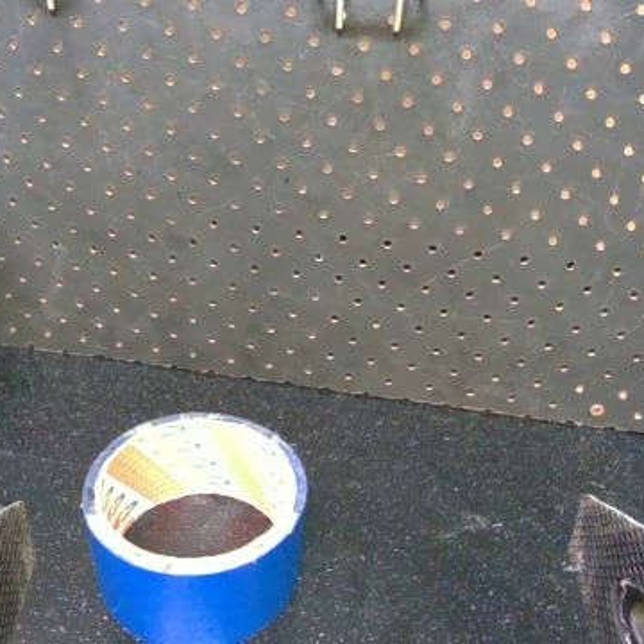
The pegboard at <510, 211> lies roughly 10.4 inches from the fingertips.
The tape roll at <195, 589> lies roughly 5.2 inches from the fingertips.
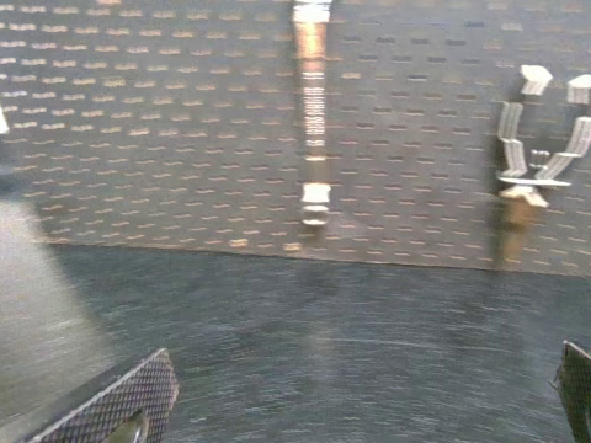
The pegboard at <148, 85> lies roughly 12.5 inches from the fingertips.
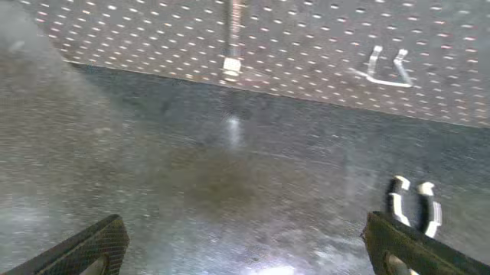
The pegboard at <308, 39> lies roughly 9.8 inches from the fingertips.
